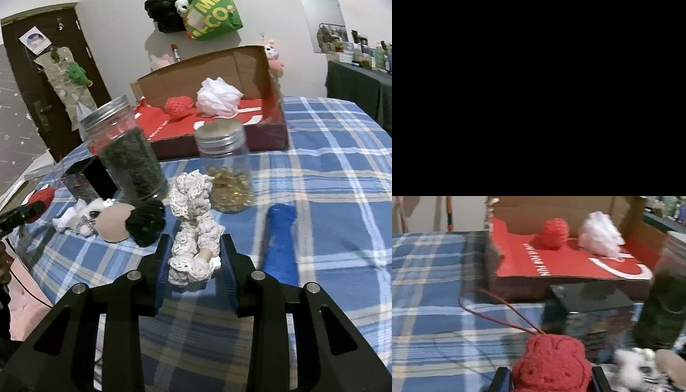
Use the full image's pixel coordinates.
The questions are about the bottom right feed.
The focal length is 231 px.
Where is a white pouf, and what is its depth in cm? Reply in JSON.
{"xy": [601, 234], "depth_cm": 41.4}
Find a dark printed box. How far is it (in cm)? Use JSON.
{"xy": [586, 313], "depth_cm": 16.3}
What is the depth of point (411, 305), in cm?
22.8
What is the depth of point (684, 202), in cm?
126.0
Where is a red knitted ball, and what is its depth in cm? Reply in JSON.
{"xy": [556, 233], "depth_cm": 39.1}
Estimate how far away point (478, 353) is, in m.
0.195
